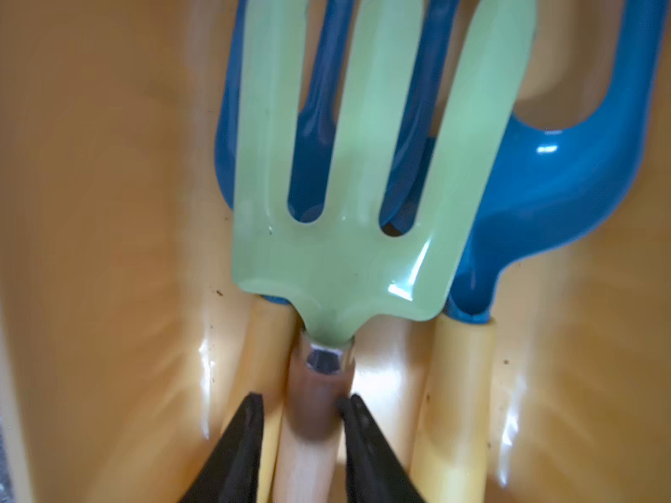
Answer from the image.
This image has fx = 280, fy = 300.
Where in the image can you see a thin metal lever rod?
I'd need a view that shows the thin metal lever rod, and this one doesn't.
Is a pale green hand rake in the frame? True or false?
true
From the camera's point of view, is point column 422, row 277 more than 5 cm away? True or false?
true
